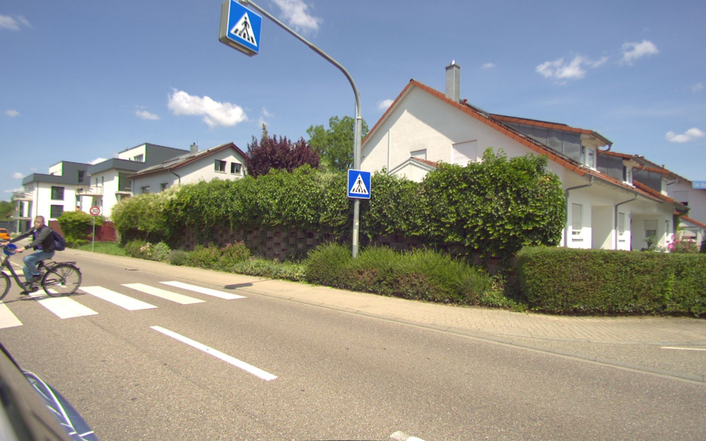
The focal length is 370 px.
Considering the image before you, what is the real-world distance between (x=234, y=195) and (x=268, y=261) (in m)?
3.01

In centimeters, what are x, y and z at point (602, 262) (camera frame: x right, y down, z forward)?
(468, 77, 674)

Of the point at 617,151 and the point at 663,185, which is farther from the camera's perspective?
the point at 663,185

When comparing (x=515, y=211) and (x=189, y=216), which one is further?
(x=189, y=216)

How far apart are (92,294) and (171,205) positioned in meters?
9.76

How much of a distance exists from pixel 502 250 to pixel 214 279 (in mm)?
8725

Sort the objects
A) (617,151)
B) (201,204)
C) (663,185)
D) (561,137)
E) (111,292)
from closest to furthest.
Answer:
(111,292) → (561,137) → (201,204) → (617,151) → (663,185)

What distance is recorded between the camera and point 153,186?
126ft

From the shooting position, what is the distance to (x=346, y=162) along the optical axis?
5238 centimetres

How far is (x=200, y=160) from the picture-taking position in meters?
36.9

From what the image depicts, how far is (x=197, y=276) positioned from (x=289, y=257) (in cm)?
320

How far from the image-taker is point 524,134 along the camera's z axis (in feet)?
49.2

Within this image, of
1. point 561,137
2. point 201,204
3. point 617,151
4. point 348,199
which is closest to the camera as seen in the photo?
point 348,199

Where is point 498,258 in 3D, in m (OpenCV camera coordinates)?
(3.47, 0.89, 8.44)

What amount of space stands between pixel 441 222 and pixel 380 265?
1.81 meters

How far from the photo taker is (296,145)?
61.5ft

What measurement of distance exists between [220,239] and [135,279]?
508 cm

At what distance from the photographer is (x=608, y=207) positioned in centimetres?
1606

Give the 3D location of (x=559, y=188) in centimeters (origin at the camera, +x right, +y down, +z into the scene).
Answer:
(442, -62, 766)

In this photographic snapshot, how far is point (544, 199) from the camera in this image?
750cm

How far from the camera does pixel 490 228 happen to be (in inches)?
322

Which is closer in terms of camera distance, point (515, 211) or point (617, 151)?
point (515, 211)

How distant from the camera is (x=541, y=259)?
22.8 ft
